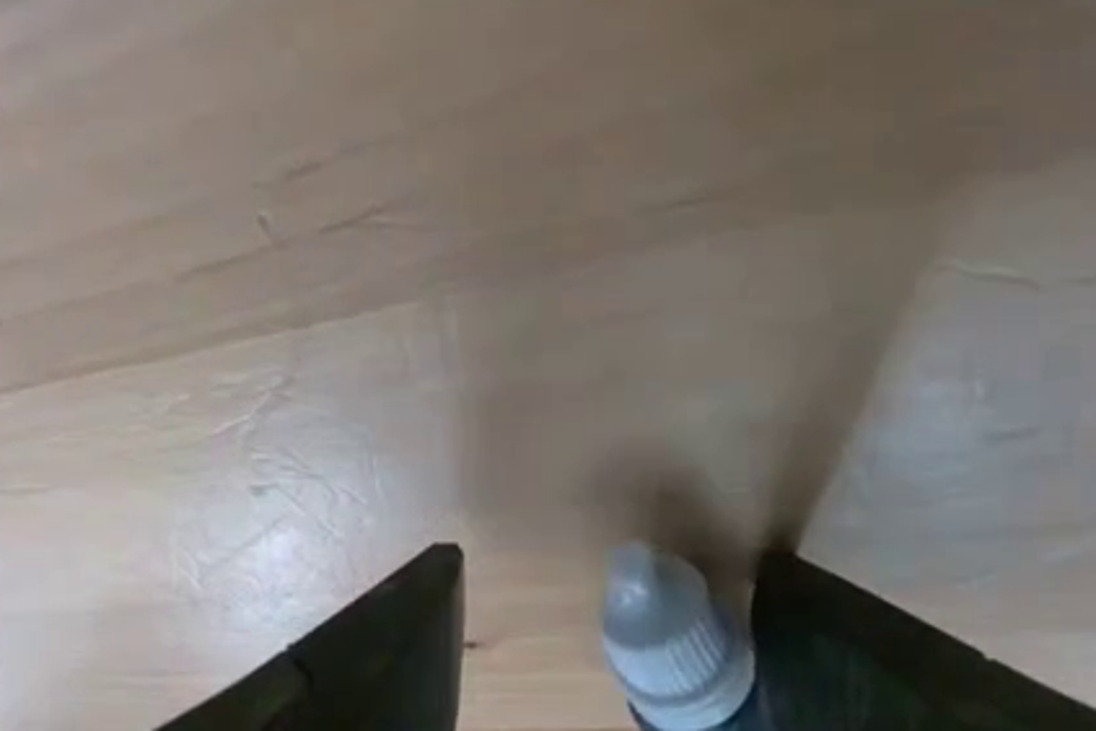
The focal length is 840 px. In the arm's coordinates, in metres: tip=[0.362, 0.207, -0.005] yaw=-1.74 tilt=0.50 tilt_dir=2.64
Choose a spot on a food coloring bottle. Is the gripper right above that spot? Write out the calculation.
Food coloring bottle: pixel (685, 688)
Going straight down, the gripper lands at: (621, 575)
Gap right in the picture ≈ 0.009 m
Gap up in the picture ≈ -0.006 m
Picture right, in the arm's axes = (cos(yaw), sin(yaw)) = (cos(-1.74), sin(-1.74)) = (-0.168, -0.986)
Picture up, in the arm's axes = (-sin(yaw), cos(yaw)) = (0.986, -0.168)
Move = gap right × picture right + gap up × picture up = 0.009 × (-0.168, -0.986) + (-0.006) × (0.986, -0.168) = (-0.007, -0.008) m
New position = tip + move = (0.362, 0.207) + (-0.007, -0.008) = (0.355, 0.199) m
Distance to move = √((-0.007)² + (-0.008)²) = 0.011 m
Lined up (within 0.02 m)? 0.011 < 0.02, so yes
